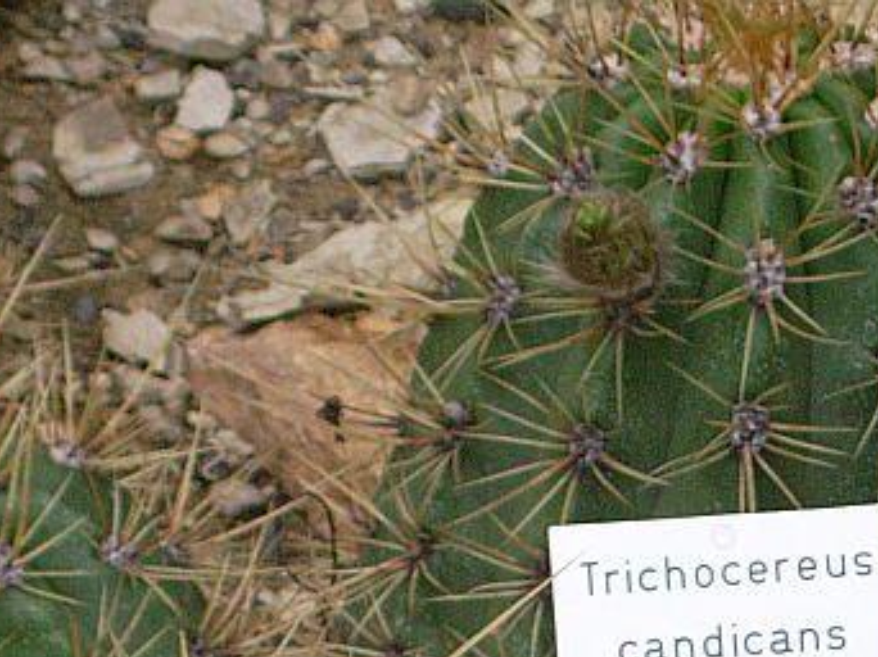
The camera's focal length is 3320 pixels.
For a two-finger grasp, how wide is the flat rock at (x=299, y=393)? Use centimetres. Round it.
8 centimetres

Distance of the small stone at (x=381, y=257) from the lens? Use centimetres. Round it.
131 centimetres

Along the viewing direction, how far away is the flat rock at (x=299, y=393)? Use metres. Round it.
1.28 metres

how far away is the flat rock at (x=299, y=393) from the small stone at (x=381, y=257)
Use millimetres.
72 millimetres

